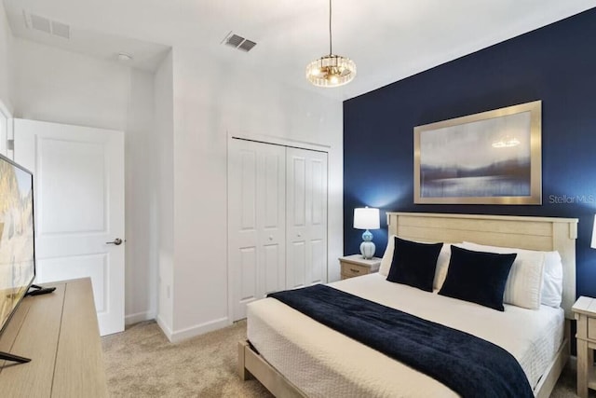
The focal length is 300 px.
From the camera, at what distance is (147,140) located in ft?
11.0

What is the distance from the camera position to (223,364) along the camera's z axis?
245 cm

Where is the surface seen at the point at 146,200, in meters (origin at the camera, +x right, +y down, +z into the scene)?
(-1.70, 0.02, 3.36)

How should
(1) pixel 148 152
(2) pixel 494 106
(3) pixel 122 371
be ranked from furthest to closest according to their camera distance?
(1) pixel 148 152
(2) pixel 494 106
(3) pixel 122 371

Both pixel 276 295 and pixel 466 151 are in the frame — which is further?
pixel 466 151

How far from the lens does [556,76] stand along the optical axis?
98.7 inches

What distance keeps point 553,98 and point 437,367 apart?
2.52 metres

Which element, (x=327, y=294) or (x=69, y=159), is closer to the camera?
(x=327, y=294)

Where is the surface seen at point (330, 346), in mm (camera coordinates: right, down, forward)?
(173, 791, 1610)

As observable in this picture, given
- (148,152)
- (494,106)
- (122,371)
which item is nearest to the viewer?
(122,371)

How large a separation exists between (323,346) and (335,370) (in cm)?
17

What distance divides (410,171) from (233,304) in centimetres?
252

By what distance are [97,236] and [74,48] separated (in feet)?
6.03

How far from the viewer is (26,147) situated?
2639 millimetres

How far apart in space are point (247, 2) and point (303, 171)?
2080 mm

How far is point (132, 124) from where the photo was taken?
129 inches

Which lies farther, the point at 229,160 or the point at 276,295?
the point at 229,160

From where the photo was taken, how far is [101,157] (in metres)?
3.00

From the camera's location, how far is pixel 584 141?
2.38m

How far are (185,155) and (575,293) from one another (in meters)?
3.55

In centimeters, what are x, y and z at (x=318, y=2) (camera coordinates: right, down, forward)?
(15, -147, 224)

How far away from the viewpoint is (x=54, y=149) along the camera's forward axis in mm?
2773

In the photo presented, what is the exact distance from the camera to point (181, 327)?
2881 millimetres
